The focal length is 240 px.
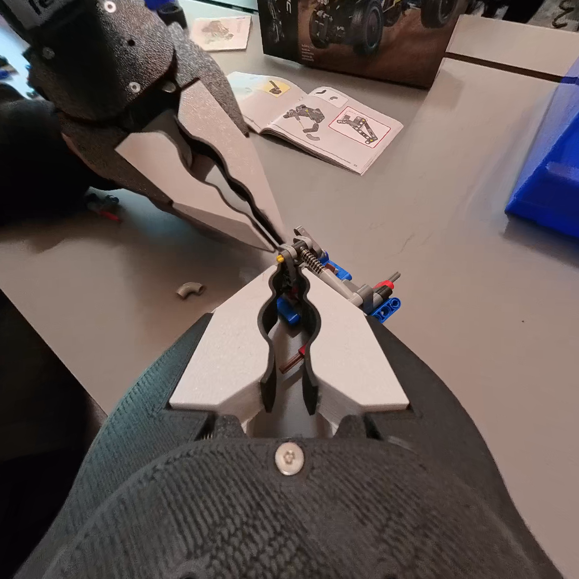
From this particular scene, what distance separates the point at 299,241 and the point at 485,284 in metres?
0.15

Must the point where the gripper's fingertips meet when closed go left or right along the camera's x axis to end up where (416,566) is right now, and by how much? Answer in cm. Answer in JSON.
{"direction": "right", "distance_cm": 2.0}

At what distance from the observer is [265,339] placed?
83mm

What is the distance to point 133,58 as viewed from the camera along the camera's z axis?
0.13m

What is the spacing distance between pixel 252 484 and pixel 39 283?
0.26m

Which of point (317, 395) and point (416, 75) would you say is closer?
point (317, 395)

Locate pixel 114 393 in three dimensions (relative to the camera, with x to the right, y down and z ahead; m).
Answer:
(-0.114, 0.068, 0.158)

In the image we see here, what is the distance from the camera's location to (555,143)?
6.14 inches

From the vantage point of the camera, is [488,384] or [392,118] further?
[392,118]

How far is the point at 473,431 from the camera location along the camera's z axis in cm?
5.8

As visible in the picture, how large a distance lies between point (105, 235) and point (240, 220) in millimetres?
160

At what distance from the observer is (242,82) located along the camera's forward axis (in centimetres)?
33.5

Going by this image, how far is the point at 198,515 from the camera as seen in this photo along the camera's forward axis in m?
0.04

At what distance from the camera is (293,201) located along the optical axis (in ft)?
0.77

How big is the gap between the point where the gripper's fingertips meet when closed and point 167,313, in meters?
0.10

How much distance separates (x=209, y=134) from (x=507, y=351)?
0.761 feet

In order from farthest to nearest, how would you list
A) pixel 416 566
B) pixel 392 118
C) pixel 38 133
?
pixel 392 118 > pixel 38 133 > pixel 416 566

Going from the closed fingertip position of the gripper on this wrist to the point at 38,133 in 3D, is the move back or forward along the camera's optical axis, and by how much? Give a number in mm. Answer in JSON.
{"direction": "forward", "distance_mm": 35}

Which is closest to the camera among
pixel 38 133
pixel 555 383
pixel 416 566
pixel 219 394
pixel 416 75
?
pixel 416 566

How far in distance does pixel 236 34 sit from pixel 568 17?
5.993 feet

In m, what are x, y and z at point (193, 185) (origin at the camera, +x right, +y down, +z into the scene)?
(-0.055, -0.060, 0.139)

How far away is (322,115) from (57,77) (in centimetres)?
24.0

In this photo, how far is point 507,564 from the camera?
0.124ft

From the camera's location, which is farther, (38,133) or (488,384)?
(38,133)

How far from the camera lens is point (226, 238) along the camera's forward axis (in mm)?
215

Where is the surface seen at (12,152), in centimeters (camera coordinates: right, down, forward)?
(-21.8, -10.8, 19.1)

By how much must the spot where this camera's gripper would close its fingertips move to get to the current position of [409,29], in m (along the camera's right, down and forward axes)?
(0.138, -0.283, 0.125)
